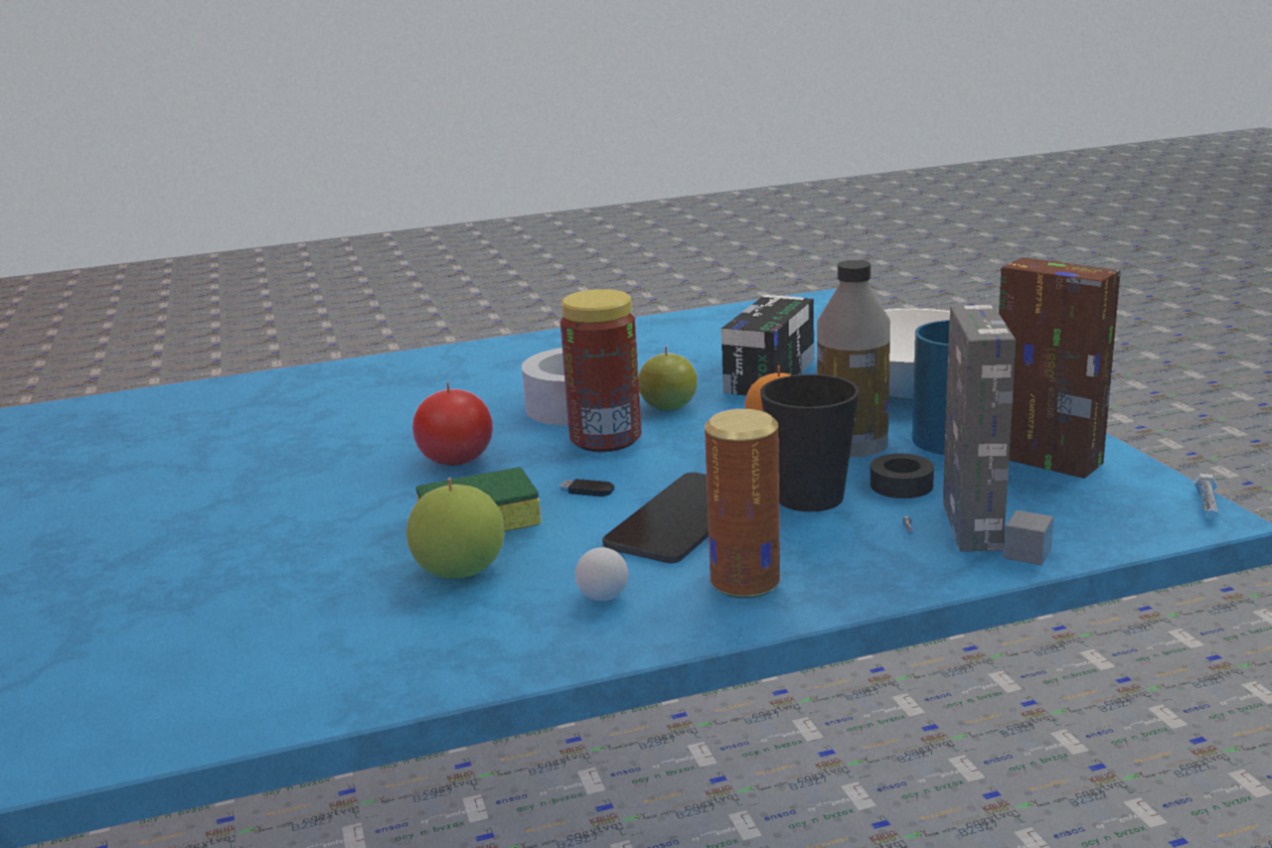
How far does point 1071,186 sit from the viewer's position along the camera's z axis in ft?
18.013

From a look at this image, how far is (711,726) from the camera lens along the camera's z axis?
199.8 centimetres

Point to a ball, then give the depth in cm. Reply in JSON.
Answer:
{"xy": [601, 574], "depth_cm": 93.9}

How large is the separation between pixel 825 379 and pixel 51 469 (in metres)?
0.762

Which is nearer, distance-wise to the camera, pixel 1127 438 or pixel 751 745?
pixel 751 745

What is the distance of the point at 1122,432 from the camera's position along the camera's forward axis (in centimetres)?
298.6

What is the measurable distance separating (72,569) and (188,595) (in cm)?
12.7

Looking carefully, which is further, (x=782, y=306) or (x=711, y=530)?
(x=782, y=306)

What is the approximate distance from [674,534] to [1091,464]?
0.379 meters

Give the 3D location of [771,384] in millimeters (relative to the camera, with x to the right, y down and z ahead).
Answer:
(116, -34, 1097)

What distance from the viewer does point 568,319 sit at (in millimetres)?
1190

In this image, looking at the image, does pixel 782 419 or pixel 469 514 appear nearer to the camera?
pixel 469 514

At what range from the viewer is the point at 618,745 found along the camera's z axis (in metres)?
1.966

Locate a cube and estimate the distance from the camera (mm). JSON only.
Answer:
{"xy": [1029, 537], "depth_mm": 972}

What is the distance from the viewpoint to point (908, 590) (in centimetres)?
95.2

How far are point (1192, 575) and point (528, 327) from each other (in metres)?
3.145

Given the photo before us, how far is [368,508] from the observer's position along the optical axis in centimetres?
113.8

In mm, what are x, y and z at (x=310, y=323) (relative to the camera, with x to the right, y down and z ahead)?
(-1063, -329, 4186)

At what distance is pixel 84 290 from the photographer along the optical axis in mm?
4746
